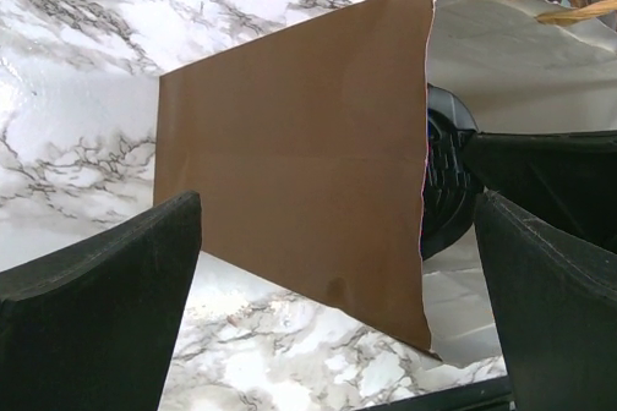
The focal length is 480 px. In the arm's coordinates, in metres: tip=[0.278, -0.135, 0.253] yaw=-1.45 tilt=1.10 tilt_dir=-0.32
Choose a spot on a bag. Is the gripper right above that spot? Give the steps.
Bag: at (294, 130)
Spot straight below the gripper: (132, 187)
Gap right in the image ≈ 0.012 m
Gap up in the image ≈ 0.027 m
Image right, in the arm's axes = (cos(yaw), sin(yaw)) = (cos(-1.45), sin(-1.45)) = (0.121, -0.993)
Image up, in the arm's axes = (-sin(yaw), cos(yaw)) = (0.993, 0.121)
Move = gap right × image right + gap up × image up = 0.012 × (0.121, -0.993) + 0.027 × (0.993, 0.121) = (0.028, -0.009) m
Goal = tip + move = (0.278, -0.135) + (0.028, -0.009) = (0.306, -0.144) m
Distance to move = √(0.028² + (-0.009)²) = 0.029 m
Lined up (within 0.02 m)? 0.029 ≥ 0.02, so no
